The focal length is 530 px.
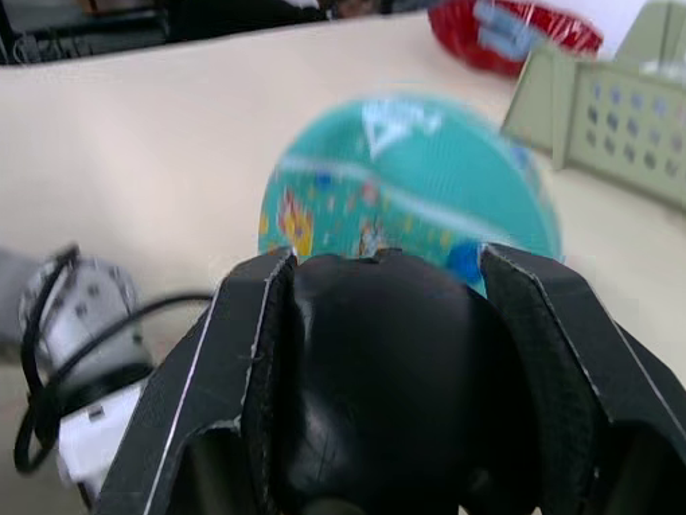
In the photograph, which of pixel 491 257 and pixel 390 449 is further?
pixel 491 257

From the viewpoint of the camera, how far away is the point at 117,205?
0.455m

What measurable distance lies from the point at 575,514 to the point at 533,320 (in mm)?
24

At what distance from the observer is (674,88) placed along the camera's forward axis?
1.370 feet

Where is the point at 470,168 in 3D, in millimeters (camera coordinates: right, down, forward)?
(60, -42, 246)

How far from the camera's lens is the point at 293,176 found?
280 mm

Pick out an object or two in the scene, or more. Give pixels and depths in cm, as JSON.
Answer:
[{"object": "black T-handle", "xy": [379, 408], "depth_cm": 6.9}, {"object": "ball", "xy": [405, 194], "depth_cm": 25.4}]

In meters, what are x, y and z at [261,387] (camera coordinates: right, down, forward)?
(-0.010, 0.016, 0.065)

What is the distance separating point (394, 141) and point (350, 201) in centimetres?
3.7

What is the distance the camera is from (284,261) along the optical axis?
0.086 m

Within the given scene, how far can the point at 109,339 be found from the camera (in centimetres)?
24.7

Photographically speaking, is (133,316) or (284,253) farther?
(133,316)

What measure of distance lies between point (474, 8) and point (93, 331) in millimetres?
720

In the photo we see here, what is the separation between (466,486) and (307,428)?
21 millimetres

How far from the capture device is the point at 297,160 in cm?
28.2

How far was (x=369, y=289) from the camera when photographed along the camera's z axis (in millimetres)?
79

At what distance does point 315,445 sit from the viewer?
6.7cm

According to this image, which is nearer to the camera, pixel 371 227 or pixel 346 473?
pixel 346 473
